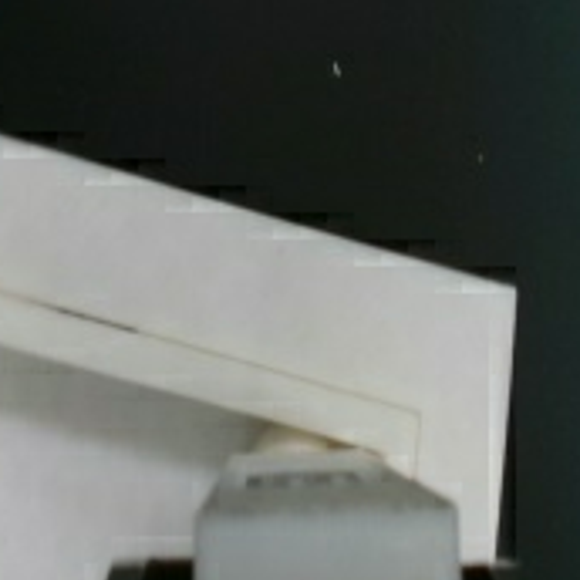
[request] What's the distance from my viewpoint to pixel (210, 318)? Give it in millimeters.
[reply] 126 mm
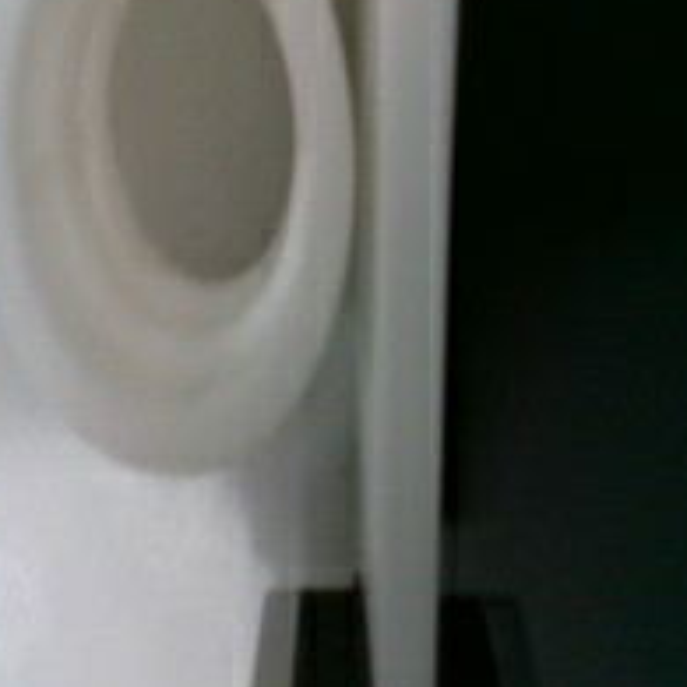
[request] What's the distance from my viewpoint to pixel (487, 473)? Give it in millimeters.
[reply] 109 mm
